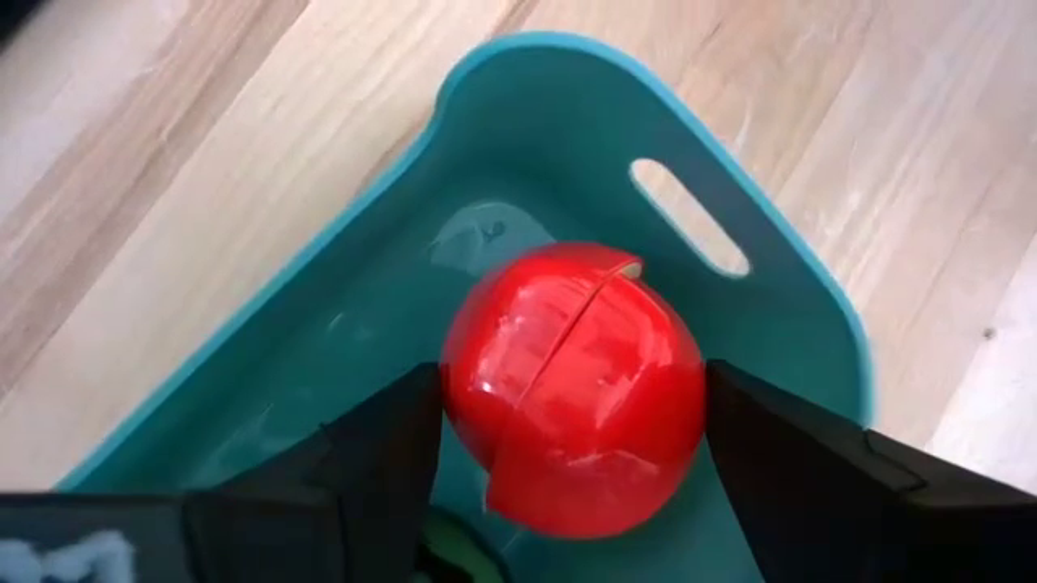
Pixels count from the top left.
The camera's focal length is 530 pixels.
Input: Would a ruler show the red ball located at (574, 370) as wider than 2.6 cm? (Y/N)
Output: Y.
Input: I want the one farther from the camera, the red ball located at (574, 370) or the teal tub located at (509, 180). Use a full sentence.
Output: As for the red ball located at (574, 370) and the teal tub located at (509, 180), the farther away is the teal tub.
